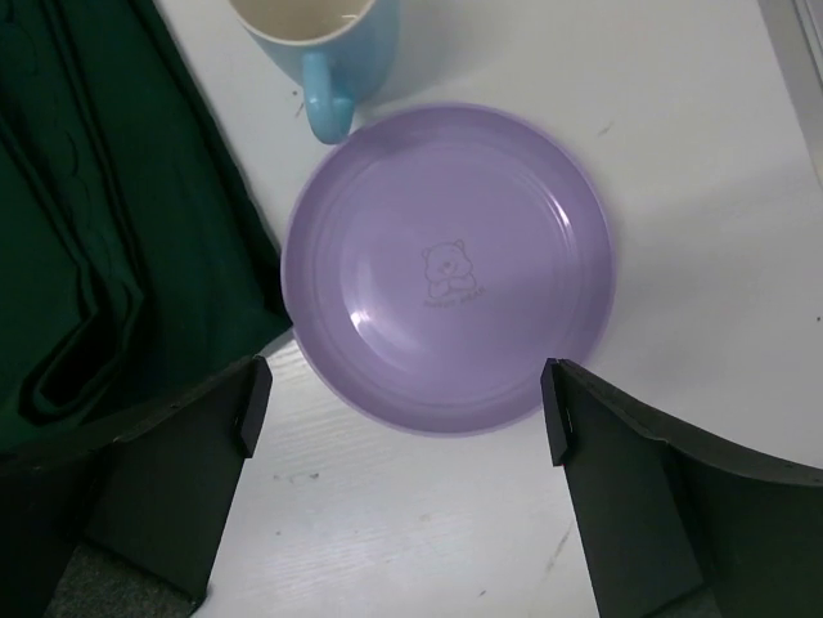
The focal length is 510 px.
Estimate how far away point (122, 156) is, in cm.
33.2
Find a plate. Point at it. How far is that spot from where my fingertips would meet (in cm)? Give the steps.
Where the fingertips would meet: pixel (403, 370), depth: about 14.9 cm
Plate: pixel (450, 263), depth: about 32.0 cm
Forward = object depth - fingertip depth = 32.0 - 14.9 = 17.1 cm
Right of the fingertips: about 2.3 cm
Down from the fingertips: about -4.6 cm
Straight-line distance = sqrt(forward^2 + right^2 + down^2) = sqrt(17.1^2 + 2.3^2 + (-4.6)^2) = 17.9 cm
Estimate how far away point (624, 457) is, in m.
0.095
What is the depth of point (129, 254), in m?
0.331
